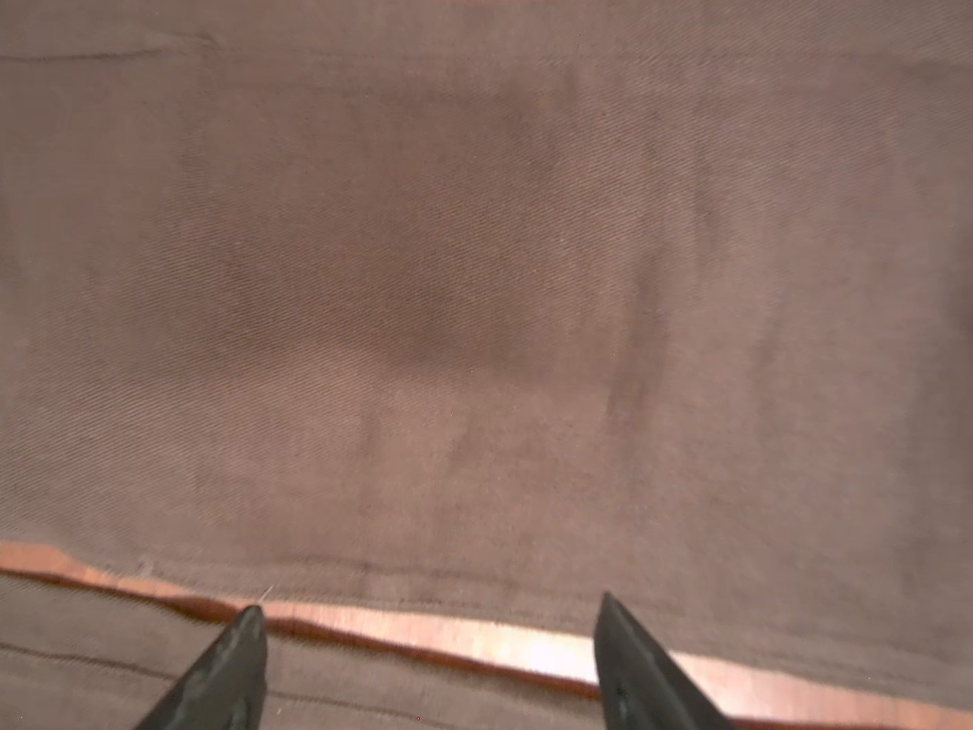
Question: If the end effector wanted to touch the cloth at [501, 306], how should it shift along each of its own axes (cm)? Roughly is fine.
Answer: Approximately 3 centimetres to the right, 2 centimetres up and 10 centimetres forward.

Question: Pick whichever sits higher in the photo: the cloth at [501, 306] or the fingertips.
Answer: In the photo, the cloth at [501, 306] appears higher than the fingertips.

